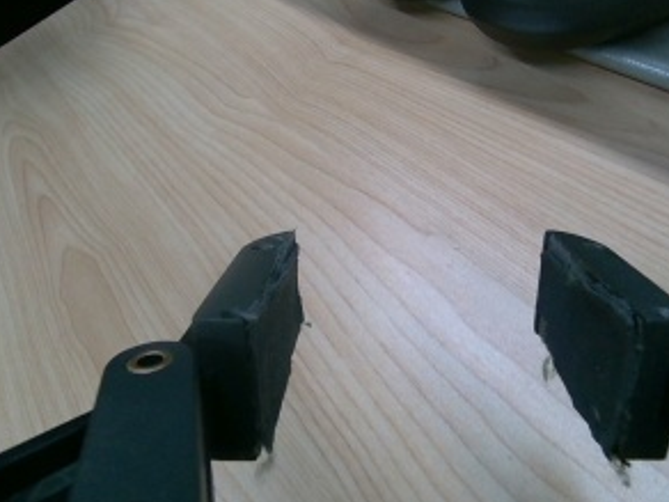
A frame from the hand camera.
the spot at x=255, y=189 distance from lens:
25.0 centimeters
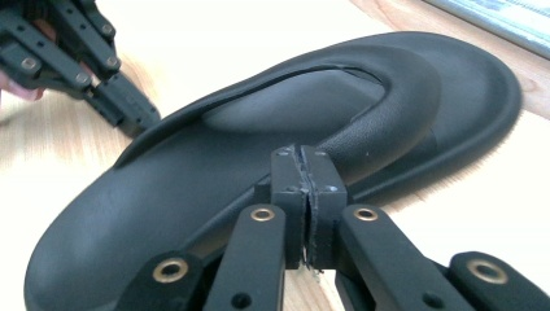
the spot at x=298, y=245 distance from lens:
8.1 centimeters
